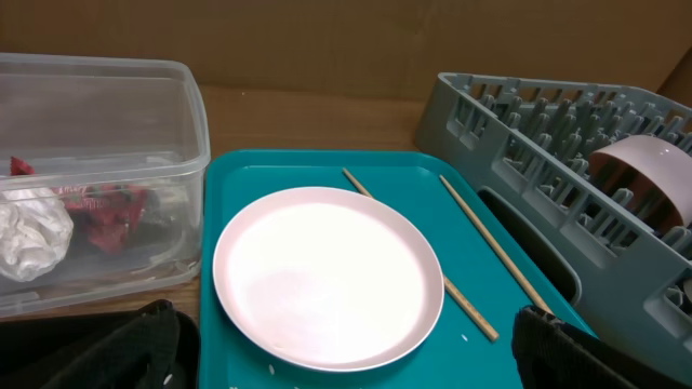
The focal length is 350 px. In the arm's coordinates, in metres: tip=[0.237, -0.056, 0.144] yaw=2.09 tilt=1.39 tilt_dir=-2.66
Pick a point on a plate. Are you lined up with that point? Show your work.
Plate: pixel (330, 285)
Spot straight below the gripper: below the image
Offset right in the image ≈ 0.017 m
Offset up in the image ≈ 0.128 m
Image right, in the arm's axes = (cos(yaw), sin(yaw)) = (cos(2.09), sin(2.09)) = (-0.496, 0.868)
Image up, in the arm's axes = (-sin(yaw), cos(yaw)) = (-0.868, -0.496)
Move = offset right × image right + offset up × image up = 0.017 × (-0.496, 0.868) + 0.128 × (-0.868, -0.496) = (-0.120, -0.049) m
New position = tip + move = (0.237, -0.056) + (-0.120, -0.049) = (0.117, -0.105) m
Length of the move = √((-0.120)² + (-0.049)²) = 0.130 m
Lined up (within 0.02 m)? 0.130 ≥ 0.02, so no
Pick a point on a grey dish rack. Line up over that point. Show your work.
Grey dish rack: pixel (633, 263)
Spot straight below the gripper: below the image
Offset right in the image ≈ 0.247 m
Offset up in the image ≈ 0.132 m
Image right, in the arm's axes = (cos(yaw), sin(yaw)) = (cos(2.09), sin(2.09)) = (-0.496, 0.868)
Image up, in the arm's axes = (-sin(yaw), cos(yaw)) = (-0.868, -0.496)
Move = offset right × image right + offset up × image up = 0.247 × (-0.496, 0.868) + 0.132 × (-0.868, -0.496) = (-0.237, 0.149) m
New position = tip + move = (0.237, -0.056) + (-0.237, 0.149) = (0.000, 0.093) m
Length of the move = √((-0.237)² + 0.149²) = 0.280 m
Lined up to begin with (within 0.02 m)? 0.280 ≥ 0.02, so no
